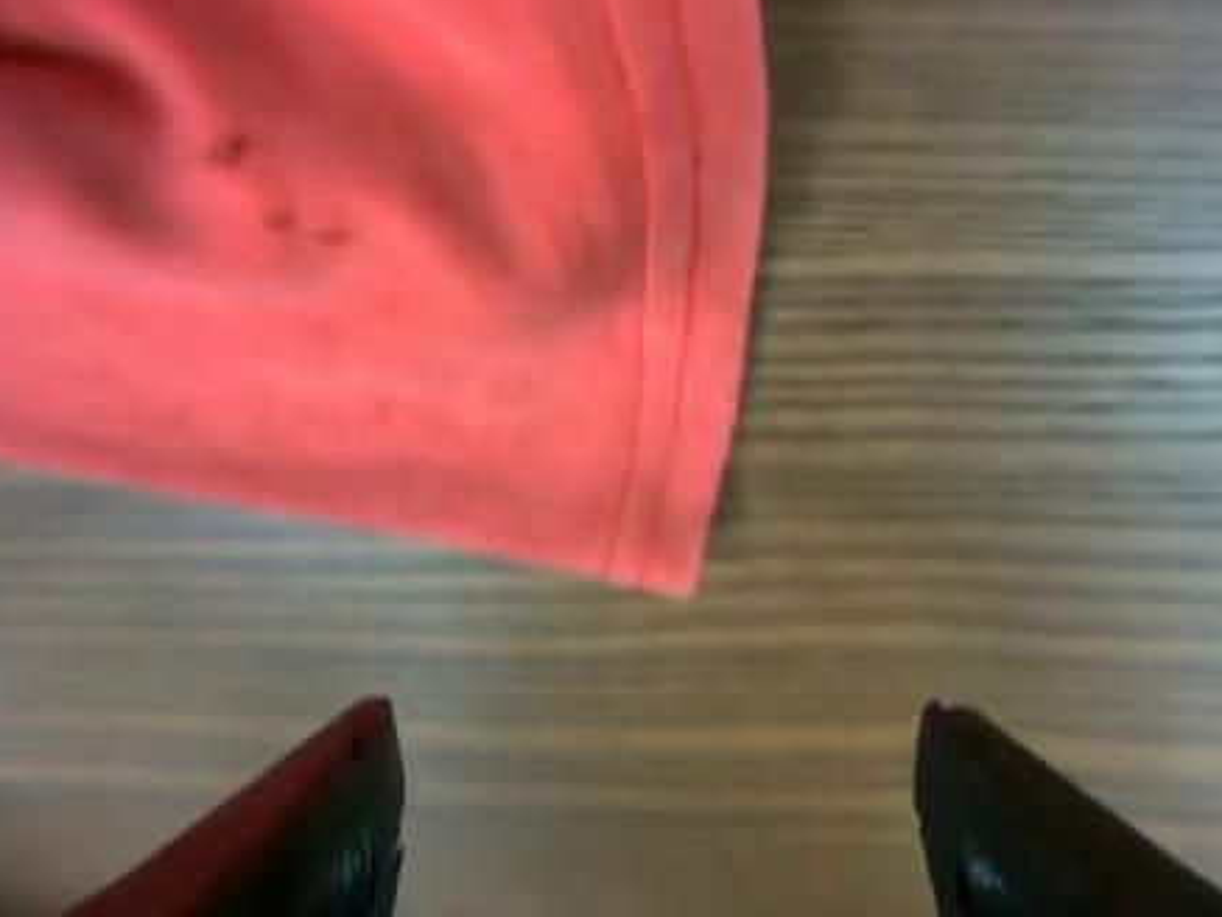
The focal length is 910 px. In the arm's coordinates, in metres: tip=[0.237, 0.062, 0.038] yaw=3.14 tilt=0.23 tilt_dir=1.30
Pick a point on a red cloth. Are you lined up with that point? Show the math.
Red cloth: at (281, 180)
Going straight down, the gripper lands at: (702, 437)
Error right in the picture ≈ -0.053 m
Error up in the picture ≈ 0.040 m
Picture right, in the arm's axes = (cos(yaw), sin(yaw)) = (cos(3.14), sin(3.14)) = (-1.000, 0.002)
Picture up, in the arm's axes = (-sin(yaw), cos(yaw)) = (-0.002, -1.000)
Move = error right * picture right + error up * picture up = -0.053 * (-1.000, 0.002) + 0.040 * (-0.002, -1.000) = (0.053, -0.040) m
New position = tip + move = (0.237, 0.062) + (0.053, -0.040) = (0.290, 0.022) m
Distance to move = sqrt(0.053^2 + (-0.040)^2) = 0.066 m
Lined up (within 0.02 m)? 0.066 >= 0.02, so no
